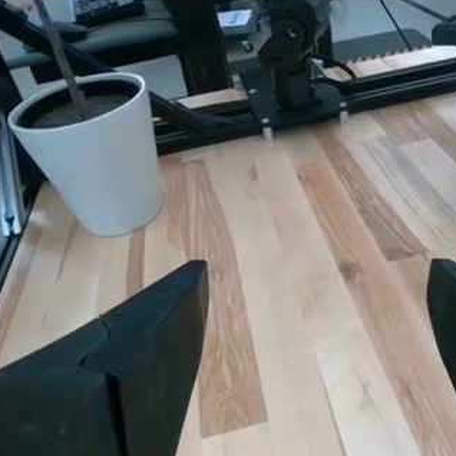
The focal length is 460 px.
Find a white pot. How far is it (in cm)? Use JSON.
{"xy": [92, 148], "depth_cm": 43.3}
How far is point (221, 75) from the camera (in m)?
1.037
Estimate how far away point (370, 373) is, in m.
0.330
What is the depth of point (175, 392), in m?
0.082
